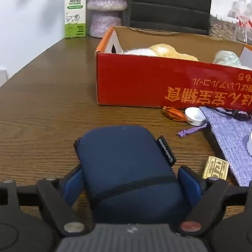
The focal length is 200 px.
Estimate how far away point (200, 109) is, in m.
0.232
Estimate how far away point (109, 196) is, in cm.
11.6
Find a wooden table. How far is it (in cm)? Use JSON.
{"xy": [27, 123], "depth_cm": 22.1}
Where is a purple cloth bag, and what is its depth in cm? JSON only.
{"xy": [241, 143], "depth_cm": 19.7}
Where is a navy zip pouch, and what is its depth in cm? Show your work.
Pixel: (128, 168)
Edge pixels: (85, 187), (170, 166)
Size in pixels = √((170 - 85)² + (187 - 166)²) = 88 px
Actual size ≈ 6.1 cm
Distance from the camera = focal length × actual size / size in pixels = 200 × 6.1 / 88 = 13.9 cm
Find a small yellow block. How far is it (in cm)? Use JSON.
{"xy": [215, 168], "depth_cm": 16.4}
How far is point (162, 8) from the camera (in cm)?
55.0
